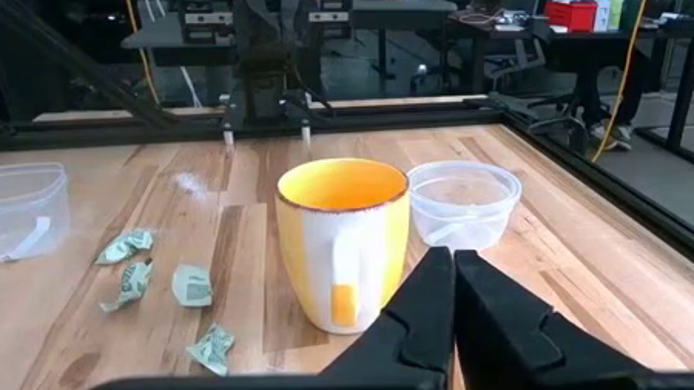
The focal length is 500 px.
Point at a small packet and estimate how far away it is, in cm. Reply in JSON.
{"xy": [133, 241], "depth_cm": 43.9}
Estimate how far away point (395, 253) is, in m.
0.32
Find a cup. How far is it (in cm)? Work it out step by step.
Position in the image: (343, 196)
Edge pixels: (281, 246), (404, 246)
Apparent size = 404 - 281 = 123 px
True size ≈ 7.7 cm
Distance = focal length * true size / apparent size = 500 * 7.7 / 123 = 31.3 cm
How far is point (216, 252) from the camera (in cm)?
44.2
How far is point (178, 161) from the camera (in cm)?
63.4
